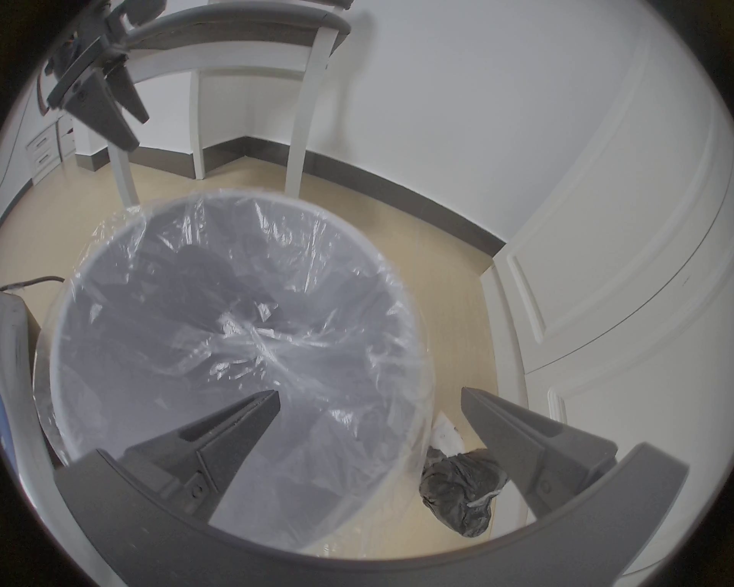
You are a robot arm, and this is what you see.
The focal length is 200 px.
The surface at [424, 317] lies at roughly 46 centimetres from the camera.
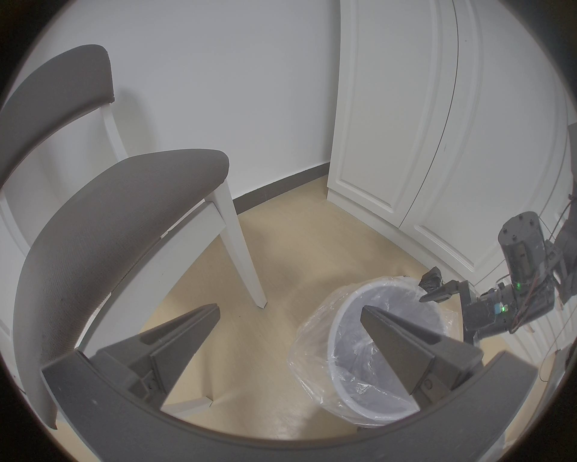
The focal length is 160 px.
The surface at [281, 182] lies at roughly 83 centimetres from the camera.
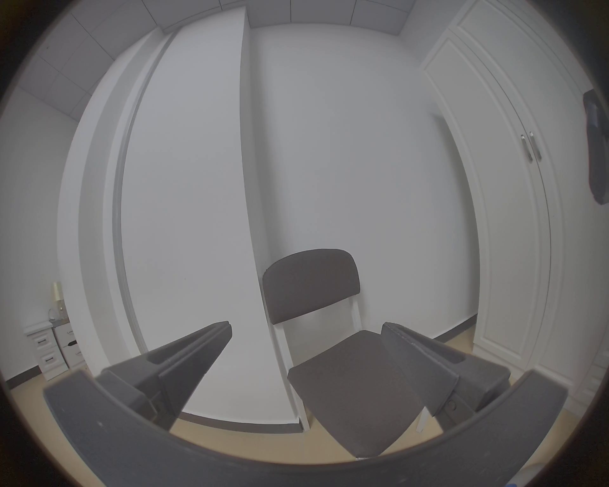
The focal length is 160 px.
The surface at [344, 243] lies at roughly 77 centimetres from the camera.
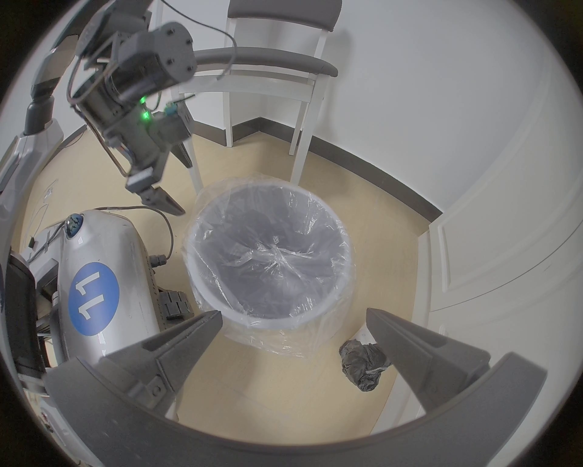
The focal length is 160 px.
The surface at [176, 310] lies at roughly 24 centimetres from the camera.
